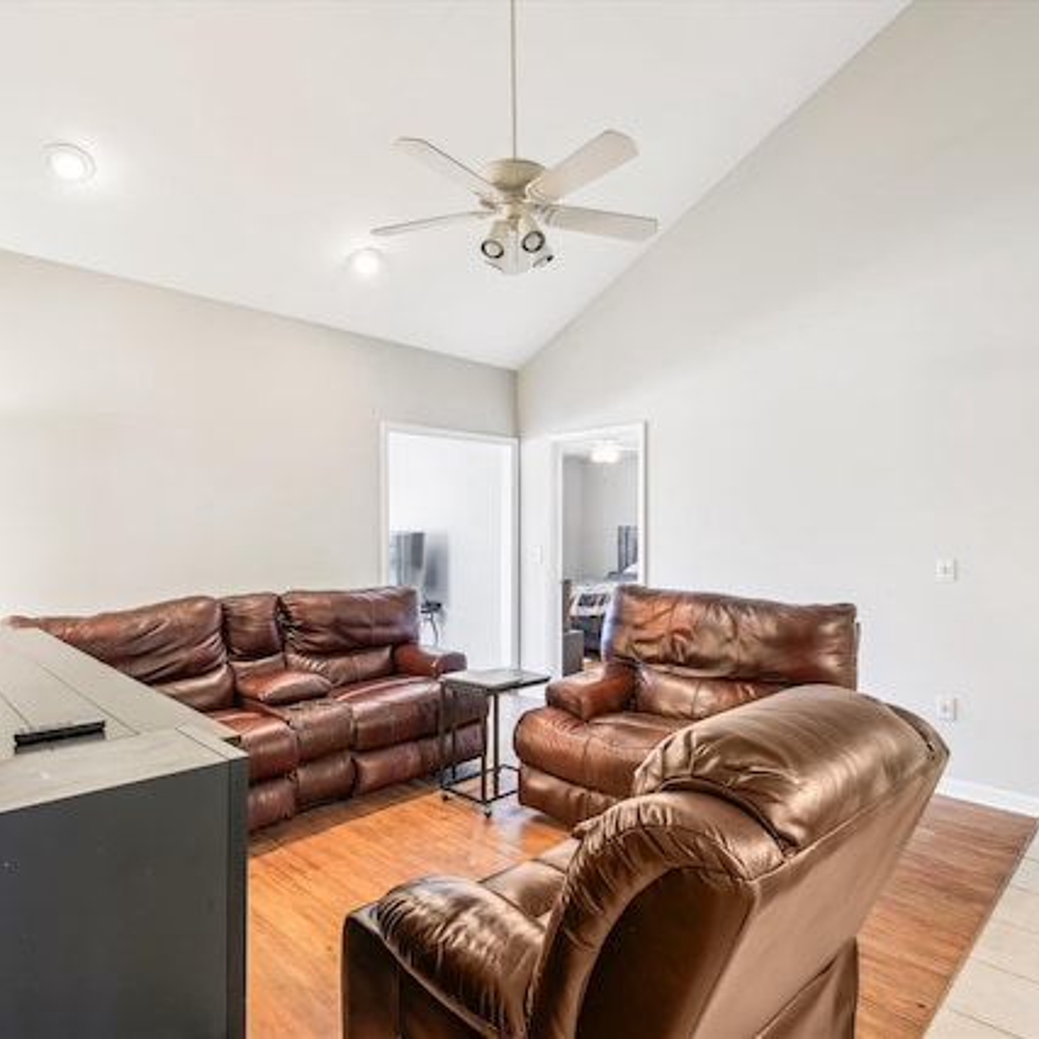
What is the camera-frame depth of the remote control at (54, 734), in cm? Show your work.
Opposite edges: (13, 740), (106, 727)
Real size parallel to the image plane ≈ 10.9 cm
Apparent size = sqrt((106 - 13)^2 + (740 - 727)^2) = 94 px
Focal length ≈ 720 px
Distance from the camera = focal length * real size / apparent size = 720 * 10.9 / 94 = 83.5 cm
